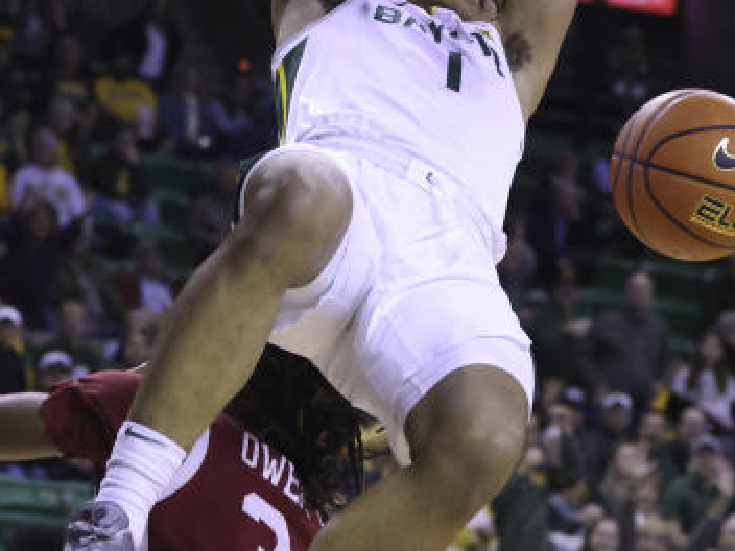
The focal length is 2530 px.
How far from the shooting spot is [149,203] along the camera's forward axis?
51.8 feet

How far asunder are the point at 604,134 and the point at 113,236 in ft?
17.5

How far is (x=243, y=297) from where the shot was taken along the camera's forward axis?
439 centimetres

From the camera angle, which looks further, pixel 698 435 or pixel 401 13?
pixel 698 435

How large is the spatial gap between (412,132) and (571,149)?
1355 centimetres

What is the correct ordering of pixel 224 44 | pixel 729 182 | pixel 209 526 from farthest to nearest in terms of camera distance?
pixel 224 44
pixel 729 182
pixel 209 526

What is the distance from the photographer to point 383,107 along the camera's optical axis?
15.8 feet

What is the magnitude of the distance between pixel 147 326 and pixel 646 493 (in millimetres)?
2755

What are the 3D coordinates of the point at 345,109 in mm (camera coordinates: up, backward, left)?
(316, -4820, 42)

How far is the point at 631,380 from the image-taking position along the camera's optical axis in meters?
15.4

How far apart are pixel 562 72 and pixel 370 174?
1571cm

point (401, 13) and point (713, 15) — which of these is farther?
point (713, 15)

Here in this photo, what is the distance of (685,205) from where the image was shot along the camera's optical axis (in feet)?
17.8

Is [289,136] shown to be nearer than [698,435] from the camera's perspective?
Yes

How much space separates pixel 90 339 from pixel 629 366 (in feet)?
11.7

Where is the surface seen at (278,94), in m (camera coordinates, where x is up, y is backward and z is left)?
(0.36, -5.09, 0.18)

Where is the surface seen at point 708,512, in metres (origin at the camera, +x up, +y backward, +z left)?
(-1.27, -13.50, -1.82)

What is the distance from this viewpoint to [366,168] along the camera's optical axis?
4.68 m

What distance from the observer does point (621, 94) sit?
64.0ft

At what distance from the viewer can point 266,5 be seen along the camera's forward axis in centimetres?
1978

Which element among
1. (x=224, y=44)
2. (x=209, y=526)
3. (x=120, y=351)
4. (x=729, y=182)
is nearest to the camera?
(x=209, y=526)

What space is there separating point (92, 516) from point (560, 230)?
42.3 feet

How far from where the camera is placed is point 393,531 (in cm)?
438
